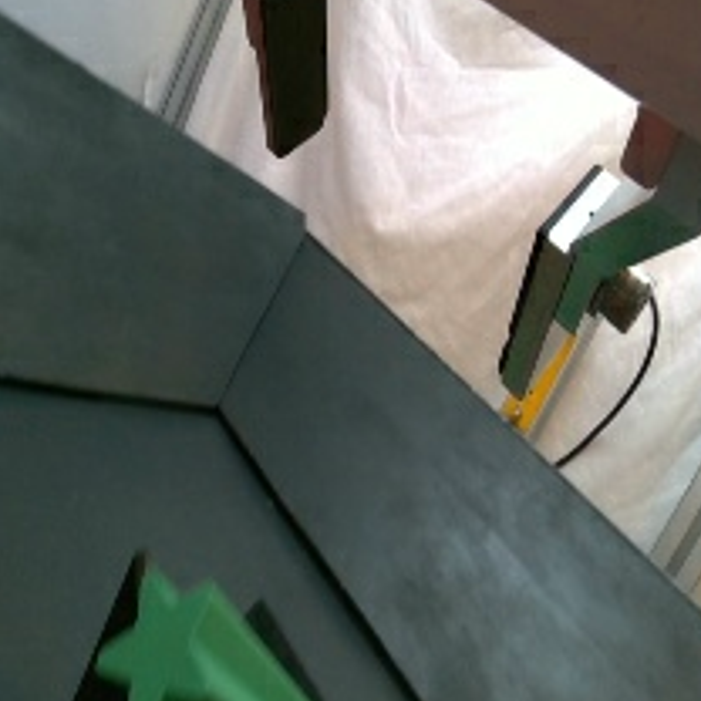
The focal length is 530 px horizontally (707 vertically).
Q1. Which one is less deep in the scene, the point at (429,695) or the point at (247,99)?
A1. The point at (429,695).

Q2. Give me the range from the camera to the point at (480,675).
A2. 384 mm.

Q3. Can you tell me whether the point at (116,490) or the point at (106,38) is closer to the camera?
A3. The point at (116,490).

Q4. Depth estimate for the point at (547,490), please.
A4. 465 mm.

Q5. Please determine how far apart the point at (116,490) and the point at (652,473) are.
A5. 486 mm.

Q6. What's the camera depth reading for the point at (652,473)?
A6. 517 mm.

